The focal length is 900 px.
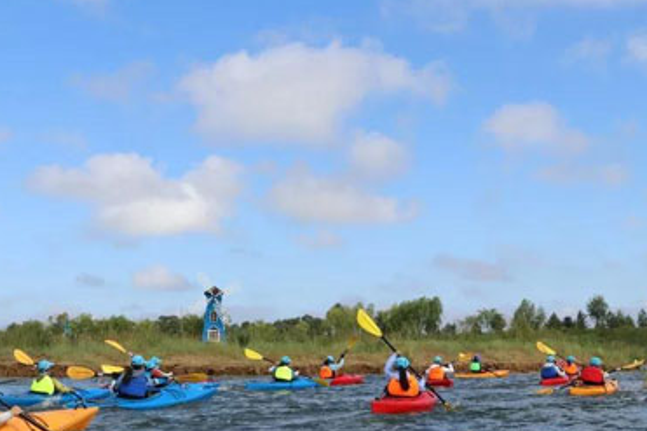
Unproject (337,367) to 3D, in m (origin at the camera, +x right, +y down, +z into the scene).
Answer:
(0.45, 4.94, 29.17)

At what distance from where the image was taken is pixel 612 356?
4330 centimetres

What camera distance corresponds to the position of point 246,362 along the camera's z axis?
34.5m

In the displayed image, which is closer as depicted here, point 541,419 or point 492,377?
point 541,419

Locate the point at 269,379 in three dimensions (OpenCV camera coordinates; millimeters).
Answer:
(-1862, 5635, 30744)

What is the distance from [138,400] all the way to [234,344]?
18451 millimetres

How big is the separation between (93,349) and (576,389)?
1849 centimetres

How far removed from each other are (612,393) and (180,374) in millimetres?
14932

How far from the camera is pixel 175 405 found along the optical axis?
21.0 metres

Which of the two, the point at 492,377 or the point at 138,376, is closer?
the point at 138,376

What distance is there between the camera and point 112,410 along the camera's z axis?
20217 mm

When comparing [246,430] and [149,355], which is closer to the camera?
[246,430]

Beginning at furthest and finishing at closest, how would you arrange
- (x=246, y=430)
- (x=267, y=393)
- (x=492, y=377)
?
(x=492, y=377) > (x=267, y=393) > (x=246, y=430)

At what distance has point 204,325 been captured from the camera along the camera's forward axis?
134 ft

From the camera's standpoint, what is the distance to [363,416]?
1893 cm

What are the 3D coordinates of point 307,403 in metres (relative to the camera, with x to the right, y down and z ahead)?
(-0.39, 4.58, 21.81)

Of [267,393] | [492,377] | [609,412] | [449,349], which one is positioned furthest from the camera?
[449,349]

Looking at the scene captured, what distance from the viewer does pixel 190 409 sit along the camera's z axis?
807 inches

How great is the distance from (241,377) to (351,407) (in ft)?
38.4

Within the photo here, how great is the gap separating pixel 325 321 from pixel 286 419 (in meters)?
30.4

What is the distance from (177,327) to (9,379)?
16.0 meters

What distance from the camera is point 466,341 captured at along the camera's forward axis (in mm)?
43975

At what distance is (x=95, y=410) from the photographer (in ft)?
53.7
